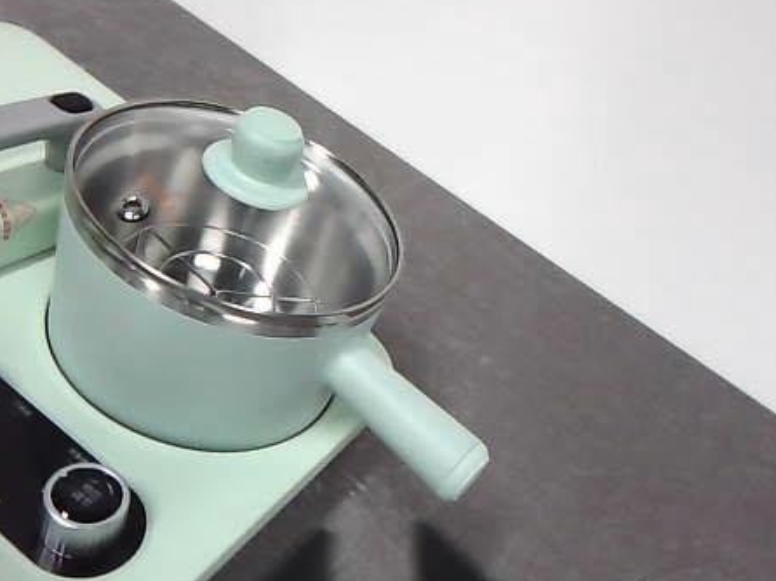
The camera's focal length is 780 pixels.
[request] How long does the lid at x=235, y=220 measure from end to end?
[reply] 15.3 cm
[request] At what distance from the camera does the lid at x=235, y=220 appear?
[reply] 40.5 cm
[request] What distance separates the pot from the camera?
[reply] 40.7 cm
